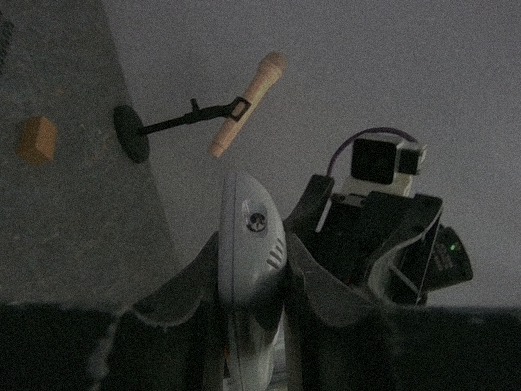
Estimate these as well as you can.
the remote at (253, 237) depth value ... 10 centimetres.
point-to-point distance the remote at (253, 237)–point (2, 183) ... 35 centimetres.
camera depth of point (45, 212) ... 39 centimetres.
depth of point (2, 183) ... 34 centimetres.
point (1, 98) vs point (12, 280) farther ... Point (1, 98).
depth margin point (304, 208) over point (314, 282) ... 19 centimetres.
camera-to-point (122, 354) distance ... 4 centimetres.
